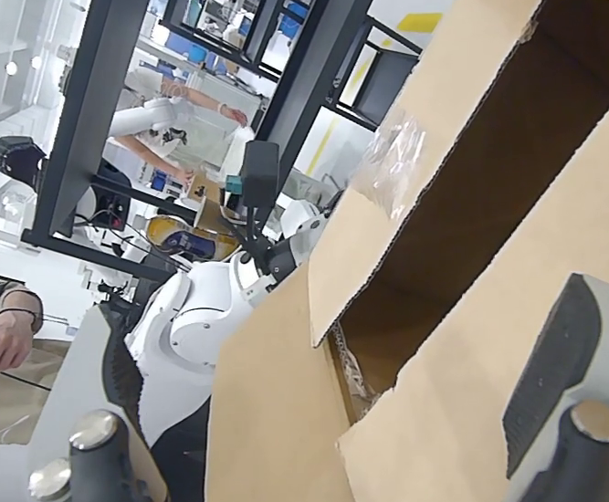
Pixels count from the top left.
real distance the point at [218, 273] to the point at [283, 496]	29.7 centimeters
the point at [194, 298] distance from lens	48.1 centimeters
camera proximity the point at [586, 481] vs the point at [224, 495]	the point at [586, 481]
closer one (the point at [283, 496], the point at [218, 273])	the point at [283, 496]
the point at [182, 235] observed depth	97.1 centimeters
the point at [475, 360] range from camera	15.5 centimeters
